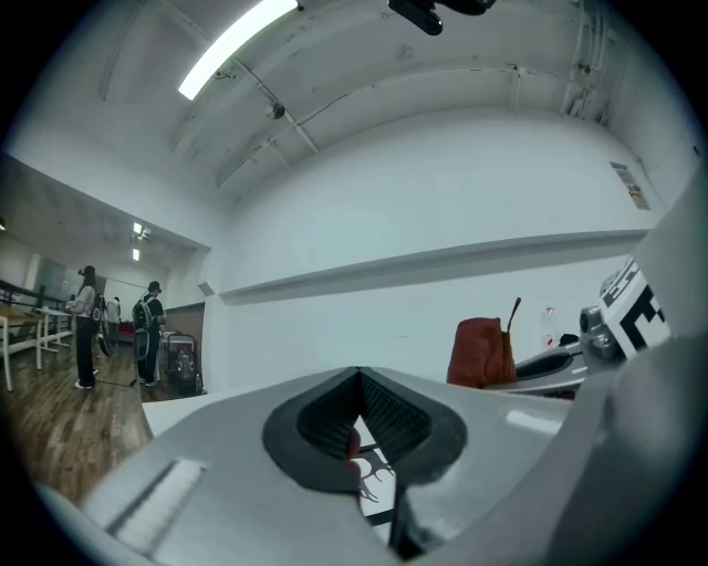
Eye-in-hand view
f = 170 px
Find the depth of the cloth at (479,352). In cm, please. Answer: 14.4 centimeters, roughly.
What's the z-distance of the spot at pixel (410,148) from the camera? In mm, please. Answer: Looks like 1102 millimeters.
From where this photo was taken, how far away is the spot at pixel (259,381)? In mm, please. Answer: It's about 1374 millimeters away.
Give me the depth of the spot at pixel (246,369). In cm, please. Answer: Depth: 149.4 centimeters.
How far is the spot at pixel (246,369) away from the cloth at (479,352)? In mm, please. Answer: approx 2075 millimeters
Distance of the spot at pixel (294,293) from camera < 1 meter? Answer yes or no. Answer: no
